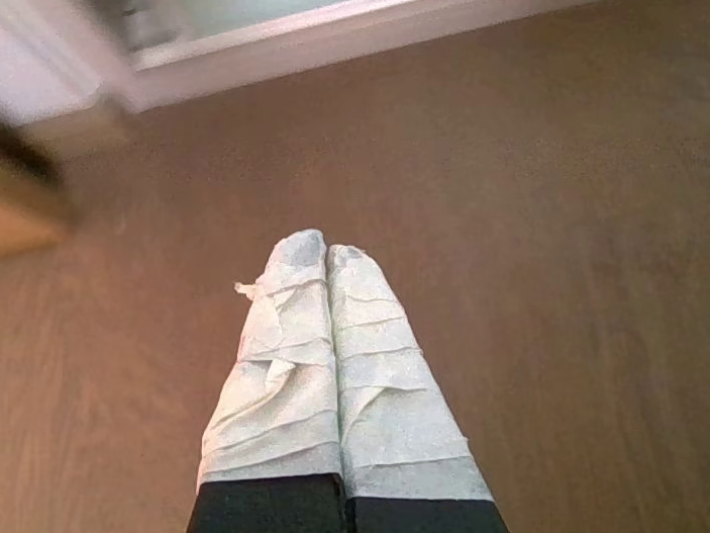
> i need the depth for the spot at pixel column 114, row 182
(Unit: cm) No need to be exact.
It's about 68 cm away.
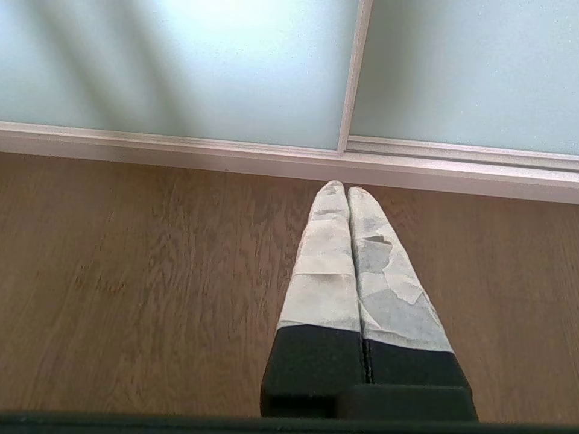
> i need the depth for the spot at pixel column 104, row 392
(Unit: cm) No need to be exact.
It's about 64 cm away.
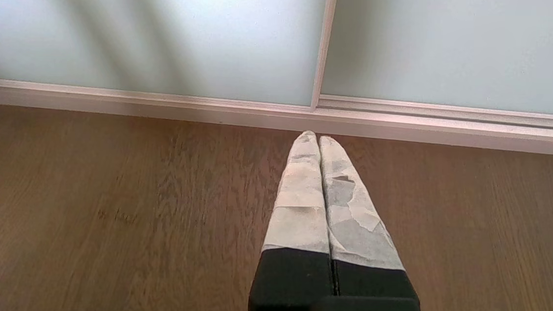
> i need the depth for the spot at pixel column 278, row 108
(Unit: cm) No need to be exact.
It's about 75 cm away.
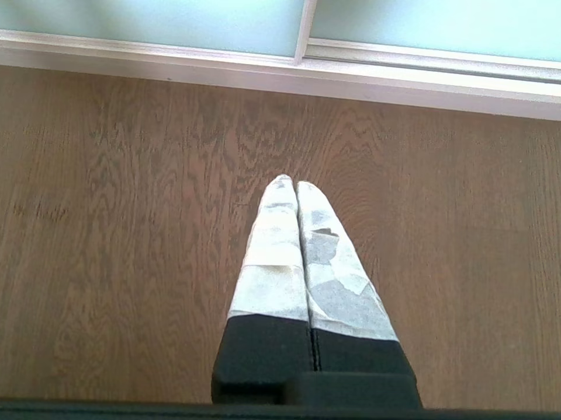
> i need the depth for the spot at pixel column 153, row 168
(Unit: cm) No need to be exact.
It's about 64 cm away.
